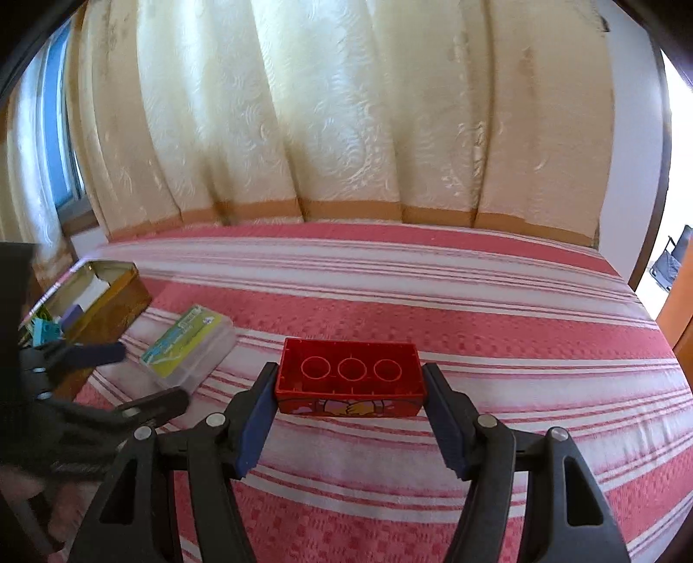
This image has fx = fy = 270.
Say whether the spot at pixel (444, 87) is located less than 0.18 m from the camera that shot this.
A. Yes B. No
B
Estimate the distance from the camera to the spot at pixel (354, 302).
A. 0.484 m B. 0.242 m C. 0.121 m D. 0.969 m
B
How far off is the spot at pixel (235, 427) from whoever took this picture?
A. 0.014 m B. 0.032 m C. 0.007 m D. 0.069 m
D
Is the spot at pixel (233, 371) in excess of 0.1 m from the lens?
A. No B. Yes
B
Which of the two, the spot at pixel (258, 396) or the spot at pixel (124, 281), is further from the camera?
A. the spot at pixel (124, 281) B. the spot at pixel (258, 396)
A
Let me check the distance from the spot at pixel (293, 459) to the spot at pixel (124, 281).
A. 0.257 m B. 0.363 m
A
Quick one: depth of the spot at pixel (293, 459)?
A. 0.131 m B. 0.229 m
A
